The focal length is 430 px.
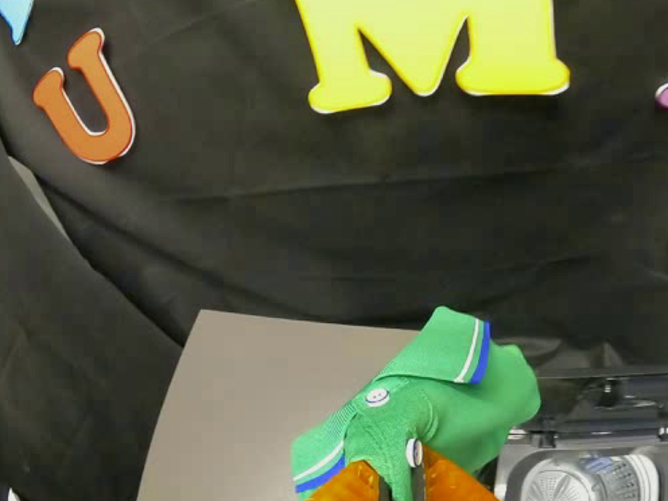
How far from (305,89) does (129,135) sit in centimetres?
37.9

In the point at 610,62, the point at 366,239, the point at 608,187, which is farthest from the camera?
the point at 366,239

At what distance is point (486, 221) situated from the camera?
0.706 m

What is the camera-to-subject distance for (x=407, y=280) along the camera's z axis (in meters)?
0.880

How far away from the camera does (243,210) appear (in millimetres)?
828

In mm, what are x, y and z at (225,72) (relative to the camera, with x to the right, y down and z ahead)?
(-175, -311, 595)

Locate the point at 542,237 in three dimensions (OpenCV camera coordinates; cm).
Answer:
(36.4, -3.1, 70.4)

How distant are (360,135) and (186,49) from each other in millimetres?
322

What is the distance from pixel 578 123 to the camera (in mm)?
508

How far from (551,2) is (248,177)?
580mm

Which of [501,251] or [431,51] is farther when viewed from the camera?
[501,251]

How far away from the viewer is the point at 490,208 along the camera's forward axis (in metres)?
0.680

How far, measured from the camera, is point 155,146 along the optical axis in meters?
0.755

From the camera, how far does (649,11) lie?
338 mm

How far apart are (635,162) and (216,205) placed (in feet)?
2.452

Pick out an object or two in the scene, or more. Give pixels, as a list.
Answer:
- green polo shirt (441, 403)
- pale grey worktop (248, 403)
- ribbed metal drum (571, 500)

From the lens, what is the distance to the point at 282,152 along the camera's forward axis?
27.60 inches

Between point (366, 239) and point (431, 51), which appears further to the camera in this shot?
point (366, 239)
